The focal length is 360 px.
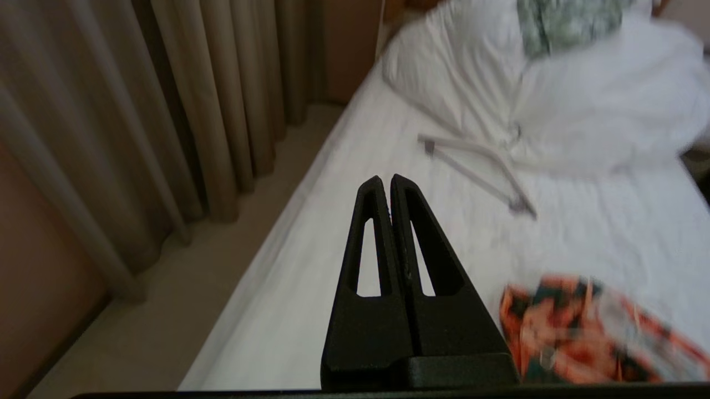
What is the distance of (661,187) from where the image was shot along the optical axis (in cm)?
113.2

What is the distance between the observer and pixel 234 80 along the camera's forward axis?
1.407 meters

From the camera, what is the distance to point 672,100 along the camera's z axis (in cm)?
108.4

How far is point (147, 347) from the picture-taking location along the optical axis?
48.52 inches

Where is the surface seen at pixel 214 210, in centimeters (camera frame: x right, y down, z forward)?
(-63.4, 3.8, 163.4)

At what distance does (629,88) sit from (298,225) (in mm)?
1044

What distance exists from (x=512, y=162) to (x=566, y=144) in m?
0.157

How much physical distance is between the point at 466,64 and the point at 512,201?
488 millimetres

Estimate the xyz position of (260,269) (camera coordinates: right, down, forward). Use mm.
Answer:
(-213, 150, 811)

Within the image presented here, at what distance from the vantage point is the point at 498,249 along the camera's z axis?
90.5 cm

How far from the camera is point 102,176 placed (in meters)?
1.165

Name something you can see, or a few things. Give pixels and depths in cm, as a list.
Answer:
- shirt (588, 333): 69.6 cm

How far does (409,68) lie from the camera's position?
132.8 centimetres

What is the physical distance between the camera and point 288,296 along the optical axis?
2.476 feet

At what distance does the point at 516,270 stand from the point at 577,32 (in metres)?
0.693

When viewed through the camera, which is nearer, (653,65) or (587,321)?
(587,321)

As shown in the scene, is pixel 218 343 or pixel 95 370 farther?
pixel 95 370

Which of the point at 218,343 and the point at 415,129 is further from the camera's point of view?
the point at 415,129
